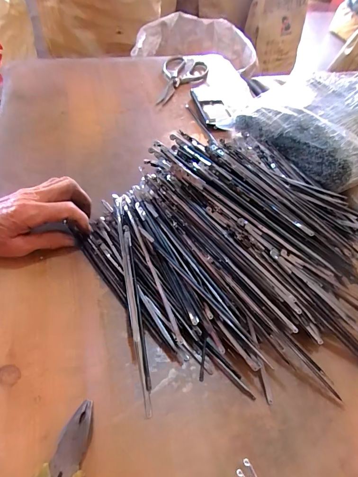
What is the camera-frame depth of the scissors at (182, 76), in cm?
60.3
